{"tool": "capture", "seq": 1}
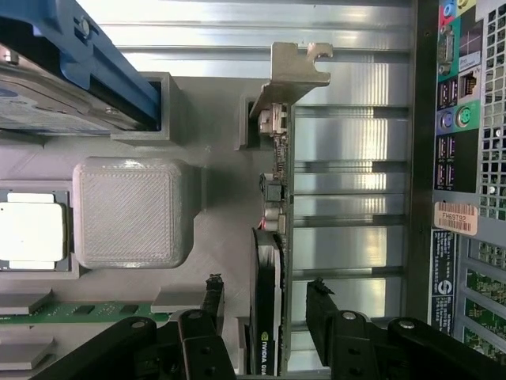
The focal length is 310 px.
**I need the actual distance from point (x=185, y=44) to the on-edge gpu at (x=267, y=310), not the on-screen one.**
The distance of point (x=185, y=44) from the on-edge gpu at (x=267, y=310) is about 7.1 inches.

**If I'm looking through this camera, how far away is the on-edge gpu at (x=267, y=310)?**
Measured from the camera, the on-edge gpu at (x=267, y=310) is 5.8 inches away.

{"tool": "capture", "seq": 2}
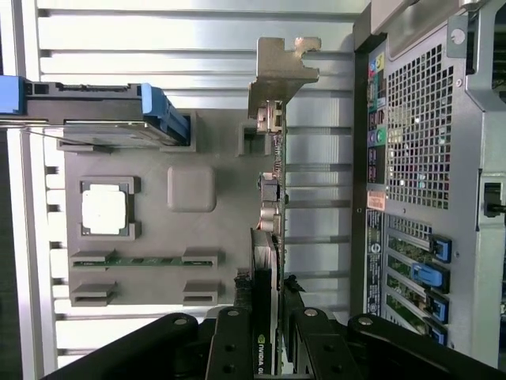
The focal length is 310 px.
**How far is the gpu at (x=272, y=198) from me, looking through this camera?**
From the lens, the gpu at (x=272, y=198) is about 6.0 inches away.

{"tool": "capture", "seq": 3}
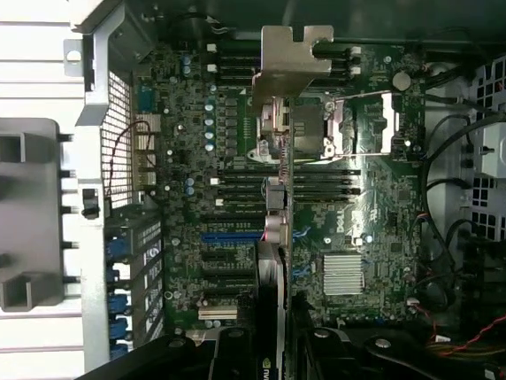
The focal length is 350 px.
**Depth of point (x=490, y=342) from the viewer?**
By my estimate, point (x=490, y=342) is 12.2 inches from the camera.

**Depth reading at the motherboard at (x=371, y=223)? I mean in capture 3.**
The motherboard at (x=371, y=223) appears at a camera distance of 14.9 inches.

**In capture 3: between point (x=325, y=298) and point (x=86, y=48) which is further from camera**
Comparing point (x=86, y=48) and point (x=325, y=298), the more distant object is point (x=325, y=298).

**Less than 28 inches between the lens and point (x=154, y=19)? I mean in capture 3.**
Yes

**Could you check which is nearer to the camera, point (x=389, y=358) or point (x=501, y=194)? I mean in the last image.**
Out of point (x=389, y=358) and point (x=501, y=194), closest to the camera is point (x=389, y=358).

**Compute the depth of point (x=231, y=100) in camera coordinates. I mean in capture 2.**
Looking through the camera, point (x=231, y=100) is about 13.0 inches away.

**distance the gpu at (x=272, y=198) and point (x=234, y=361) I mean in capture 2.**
Between the gpu at (x=272, y=198) and point (x=234, y=361), the distance is 3.4 inches.

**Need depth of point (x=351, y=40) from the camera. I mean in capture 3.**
The camera sees point (x=351, y=40) at a depth of 14.4 inches.

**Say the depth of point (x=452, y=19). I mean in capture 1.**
Point (x=452, y=19) appears at a camera distance of 7.6 inches.

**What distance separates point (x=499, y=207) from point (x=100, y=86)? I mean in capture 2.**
Going straight from point (x=499, y=207) to point (x=100, y=86) covers 9.3 inches.

